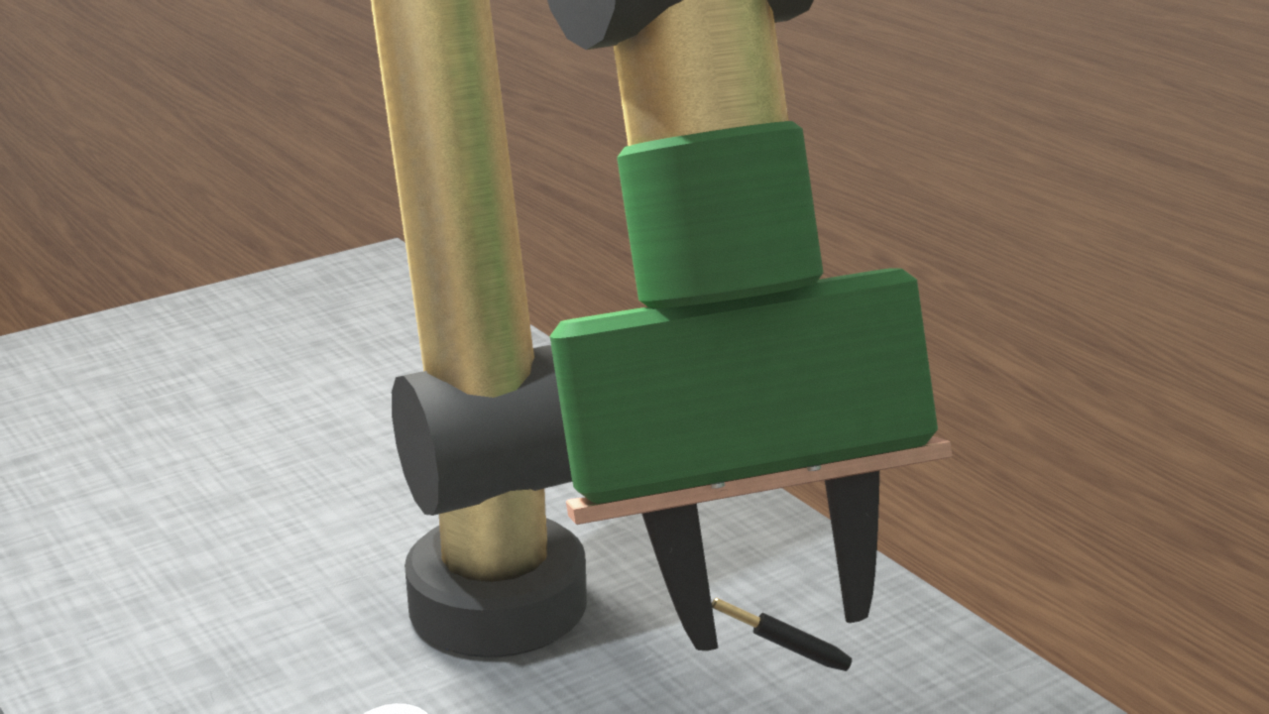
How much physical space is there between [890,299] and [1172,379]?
221.7cm

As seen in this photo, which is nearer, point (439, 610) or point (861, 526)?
point (861, 526)

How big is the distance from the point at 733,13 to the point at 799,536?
47.2cm

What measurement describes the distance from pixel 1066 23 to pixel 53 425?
12.486 feet

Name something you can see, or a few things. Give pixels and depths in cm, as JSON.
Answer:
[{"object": "plug", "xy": [788, 637], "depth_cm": 61.4}]

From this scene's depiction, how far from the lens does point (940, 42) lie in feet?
14.38

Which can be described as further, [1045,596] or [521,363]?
[1045,596]

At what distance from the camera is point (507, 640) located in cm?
88.6

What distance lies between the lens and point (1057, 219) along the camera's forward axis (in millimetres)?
3297

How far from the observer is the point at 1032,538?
228.8cm

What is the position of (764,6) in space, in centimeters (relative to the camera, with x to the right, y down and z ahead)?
(4.3, -11.6, 58.7)

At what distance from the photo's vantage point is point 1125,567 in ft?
7.29

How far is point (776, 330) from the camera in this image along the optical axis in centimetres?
59.6

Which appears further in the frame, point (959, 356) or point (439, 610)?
point (959, 356)

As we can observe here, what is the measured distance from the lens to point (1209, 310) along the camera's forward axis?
291.8 cm

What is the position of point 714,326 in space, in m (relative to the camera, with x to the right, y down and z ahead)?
(0.027, -0.010, 0.592)

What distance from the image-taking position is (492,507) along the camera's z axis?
87.5 cm

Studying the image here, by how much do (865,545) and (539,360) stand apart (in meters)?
0.30
